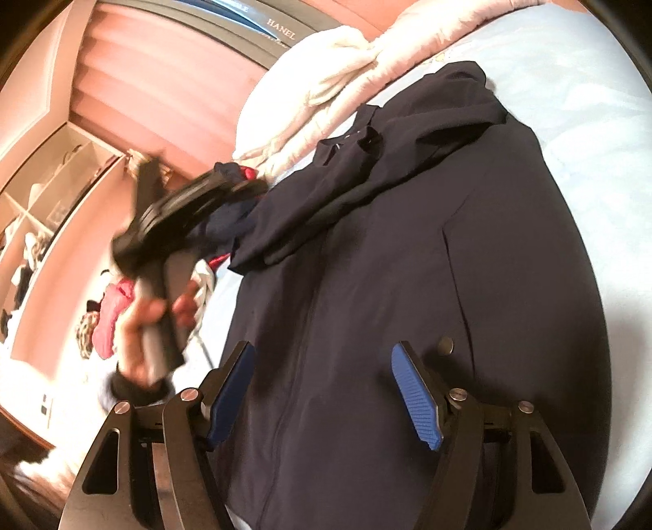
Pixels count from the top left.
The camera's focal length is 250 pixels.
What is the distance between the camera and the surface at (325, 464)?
6.5 inches

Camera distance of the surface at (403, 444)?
5.2 inches

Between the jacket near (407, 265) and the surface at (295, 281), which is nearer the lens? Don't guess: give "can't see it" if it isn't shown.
the jacket near (407, 265)

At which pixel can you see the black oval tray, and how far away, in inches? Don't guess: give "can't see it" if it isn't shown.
can't see it

